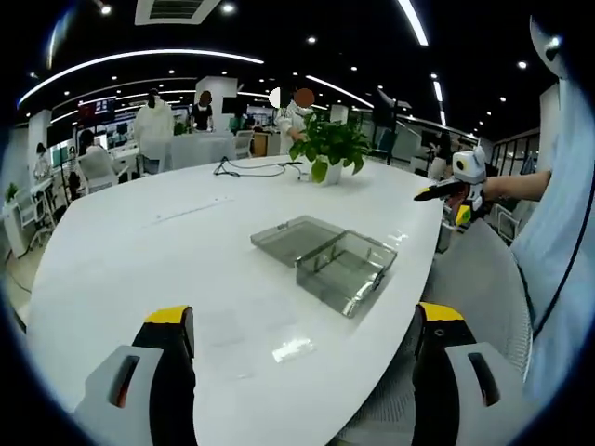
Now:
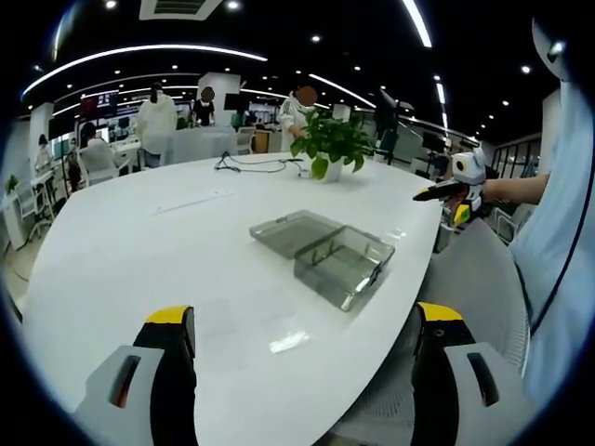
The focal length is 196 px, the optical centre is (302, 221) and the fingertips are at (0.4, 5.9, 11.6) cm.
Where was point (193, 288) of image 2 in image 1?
[195, 298]
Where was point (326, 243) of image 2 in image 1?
[328, 249]
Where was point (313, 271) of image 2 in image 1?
[315, 278]
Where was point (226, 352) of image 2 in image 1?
[230, 361]
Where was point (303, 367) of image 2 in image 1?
[307, 374]
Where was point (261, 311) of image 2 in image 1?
[264, 320]
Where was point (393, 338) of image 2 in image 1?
[397, 344]
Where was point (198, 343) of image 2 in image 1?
[197, 344]
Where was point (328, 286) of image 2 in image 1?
[331, 293]
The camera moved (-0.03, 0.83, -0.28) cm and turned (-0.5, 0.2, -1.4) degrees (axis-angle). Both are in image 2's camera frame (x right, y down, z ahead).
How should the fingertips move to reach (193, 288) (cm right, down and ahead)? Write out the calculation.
In image 1: (195, 298)
Lens distortion: too large to triangulate
Depth by eye: about 25.4 cm
Right of the camera: about -16.5 cm
Down from the camera: about 10.2 cm
From the fingertips = (right, down, depth) - fingertips = (-16.5, 10.2, 25.4) - (0.4, 5.9, 11.6) = (-16.9, 4.3, 13.8) cm
Between the fingers? no
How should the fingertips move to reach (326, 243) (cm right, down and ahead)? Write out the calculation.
In image 1: (328, 249)
Lens distortion: small
With the camera's turn undone = (328, 249) rotated by (0.5, -0.2, 1.4) degrees = (327, 248)
Disparity in y = 248 - 243 = 5 px, too small to triangulate
Depth by eye: about 36.4 cm
Right of the camera: about 4.6 cm
Down from the camera: about 4.2 cm
From the fingertips = (right, down, depth) - fingertips = (4.6, 4.2, 36.4) - (0.4, 5.9, 11.6) = (4.2, -1.7, 24.8) cm
Between the fingers? no
